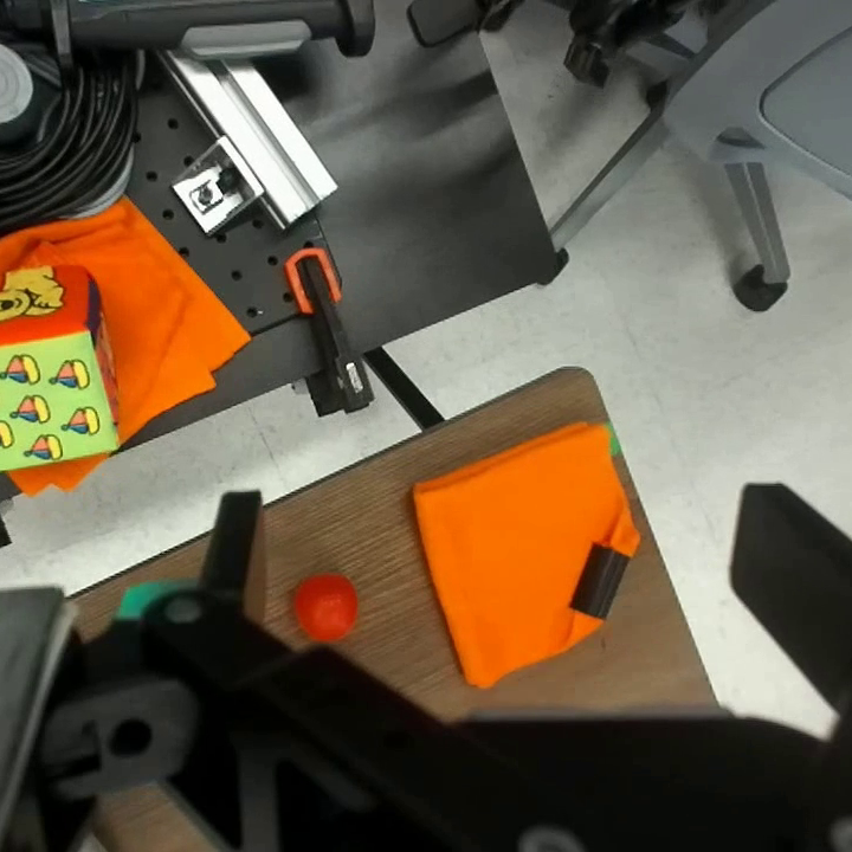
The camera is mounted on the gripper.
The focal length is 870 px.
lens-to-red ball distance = 57.4 centimeters.
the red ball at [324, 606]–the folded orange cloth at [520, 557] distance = 14.5 centimeters.
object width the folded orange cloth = 15.7 centimeters.
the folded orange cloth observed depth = 61.4 centimeters.
